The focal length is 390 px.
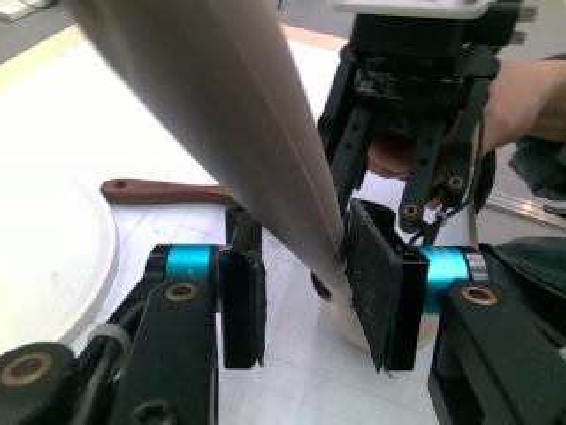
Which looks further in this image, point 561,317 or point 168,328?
point 561,317

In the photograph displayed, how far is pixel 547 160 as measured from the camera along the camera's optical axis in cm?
28.7

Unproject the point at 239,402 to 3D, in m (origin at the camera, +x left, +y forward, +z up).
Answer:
(0.027, 0.231, -0.116)

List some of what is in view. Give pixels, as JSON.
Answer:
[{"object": "handle", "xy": [248, 114]}]

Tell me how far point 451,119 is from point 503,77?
68mm

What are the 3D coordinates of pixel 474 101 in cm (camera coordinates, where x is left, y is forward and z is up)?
(-8.6, 17.5, 5.0)

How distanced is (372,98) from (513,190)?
145.0 centimetres

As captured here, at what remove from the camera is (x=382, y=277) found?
0.09m

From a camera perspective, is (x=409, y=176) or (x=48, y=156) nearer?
(x=409, y=176)

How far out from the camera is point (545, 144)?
0.28 meters

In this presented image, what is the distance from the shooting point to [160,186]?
0.32 meters

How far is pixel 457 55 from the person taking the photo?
160mm

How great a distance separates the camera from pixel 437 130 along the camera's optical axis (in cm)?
17.9

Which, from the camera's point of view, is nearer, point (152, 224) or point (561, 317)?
point (152, 224)

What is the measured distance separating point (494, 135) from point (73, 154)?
1.126ft

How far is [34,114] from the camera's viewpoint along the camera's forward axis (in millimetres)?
386

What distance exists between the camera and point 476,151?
196 millimetres

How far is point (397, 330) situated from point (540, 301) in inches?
14.72
